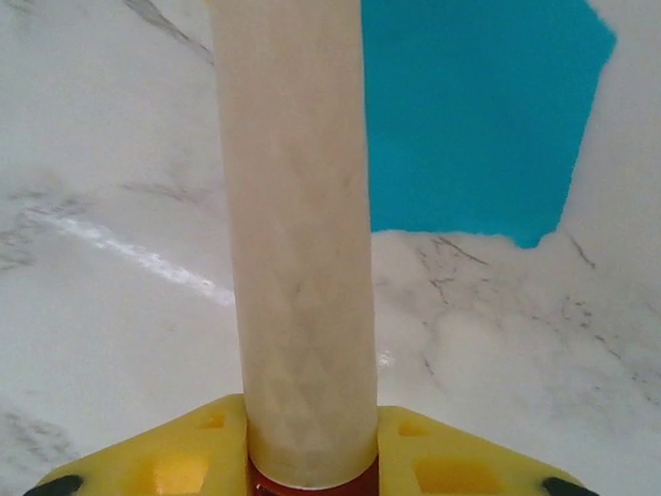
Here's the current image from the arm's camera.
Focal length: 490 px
The real-world distance between the point at <555, 163> and the point at <319, 92> is approximately 65 mm.
A straight line from the point at <448, 35> to the point at <201, 422> would be 88 mm long.
The distance between the lens and the point at <578, 12> is 97 mm.
From the camera's viewpoint, the farther of the point at <555, 163> and the point at <201, 422> is the point at <555, 163>.
The camera sees the point at <648, 276> at a depth of 112 mm.
In this image, the depth of the point at <319, 92> is roughly 65 mm.
The actual distance between the point at <578, 12> and the point at <648, 276> is close to 60 mm.
The camera's distance to the point at <448, 35> comes out to 100 mm.
